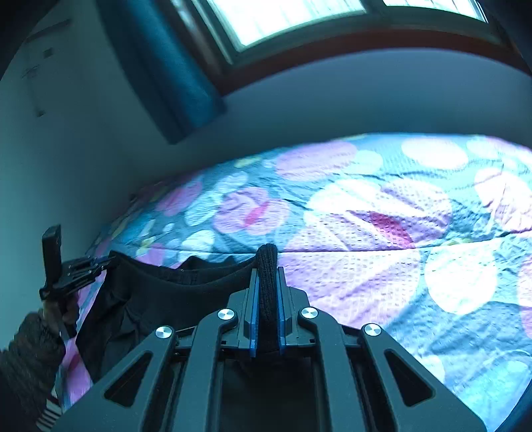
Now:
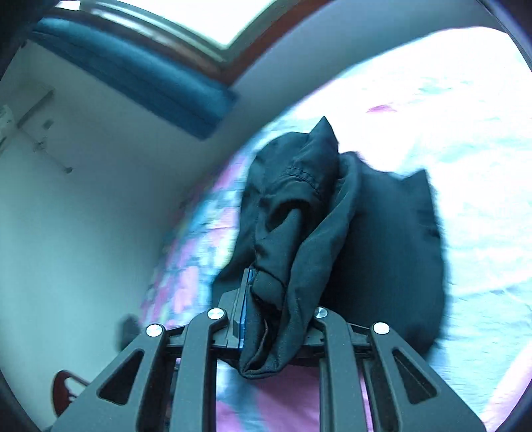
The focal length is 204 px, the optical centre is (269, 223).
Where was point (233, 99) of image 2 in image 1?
[220, 112]
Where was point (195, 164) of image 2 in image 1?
[157, 164]
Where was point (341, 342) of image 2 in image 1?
on the gripper
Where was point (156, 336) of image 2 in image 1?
on the gripper
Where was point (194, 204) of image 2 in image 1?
[138, 207]
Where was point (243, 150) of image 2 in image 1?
[205, 176]
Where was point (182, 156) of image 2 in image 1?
[147, 149]
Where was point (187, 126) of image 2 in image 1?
[159, 123]
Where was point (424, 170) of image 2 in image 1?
hidden
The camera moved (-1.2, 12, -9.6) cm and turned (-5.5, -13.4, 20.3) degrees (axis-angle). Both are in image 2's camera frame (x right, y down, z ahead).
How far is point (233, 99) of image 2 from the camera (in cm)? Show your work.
Match in image 1: (220, 112)
Lens distortion: too large to triangulate
Estimated depth ≈ 65.3 cm
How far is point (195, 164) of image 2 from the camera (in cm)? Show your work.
Match in image 1: (157, 164)
Lens distortion: too large to triangulate
Estimated depth ≈ 102.8 cm
